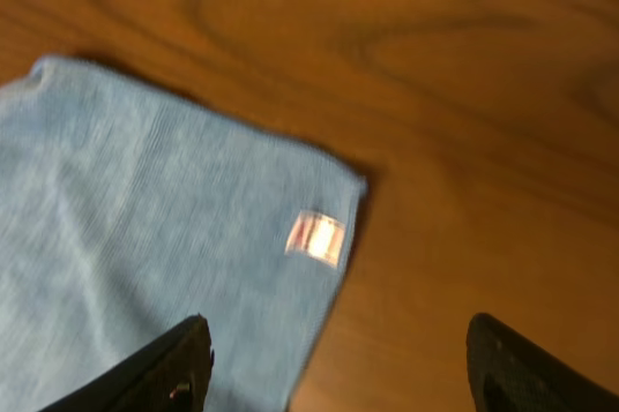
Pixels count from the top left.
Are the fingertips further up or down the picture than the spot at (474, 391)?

In the picture, the fingertips appear further up.

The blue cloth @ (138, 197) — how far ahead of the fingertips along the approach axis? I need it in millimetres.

Estimated 145 millimetres.

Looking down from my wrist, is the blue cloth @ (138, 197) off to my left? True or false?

True.

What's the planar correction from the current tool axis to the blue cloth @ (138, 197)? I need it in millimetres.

Move the gripper 125 millimetres left and 22 millimetres down.

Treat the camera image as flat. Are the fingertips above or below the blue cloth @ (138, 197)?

In the camera image, the fingertips are below the blue cloth @ (138, 197).

